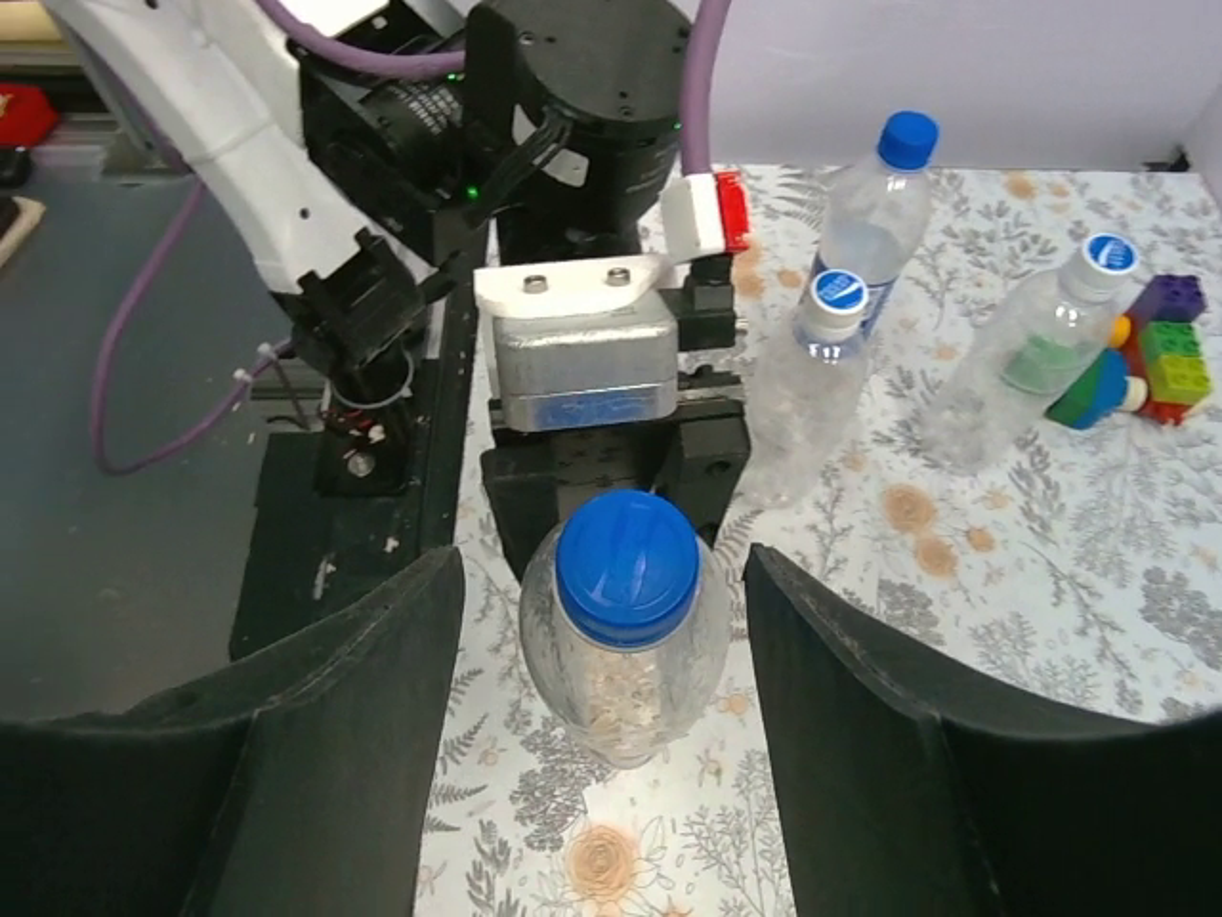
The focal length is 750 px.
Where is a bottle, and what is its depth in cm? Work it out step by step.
Position in the image: (1051, 329)
Edge pixels: (996, 316), (1069, 387)
Size in the image = sqrt((1069 - 996)^2 + (387 - 316)^2) = 102 px
Real size: about 6.3 cm
Distance = focal length * real size / size in the image = 750 * 6.3 / 102 = 46.3 cm
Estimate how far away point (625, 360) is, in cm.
17.0
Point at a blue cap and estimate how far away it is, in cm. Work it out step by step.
Position in the image: (631, 549)
Edge pixels: (628, 491), (628, 646)
Size in the image = 646 - 491 = 155 px
Real size: about 3.2 cm
Distance = focal length * real size / size in the image = 750 * 3.2 / 155 = 15.5 cm
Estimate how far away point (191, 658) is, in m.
0.50
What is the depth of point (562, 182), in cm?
23.2
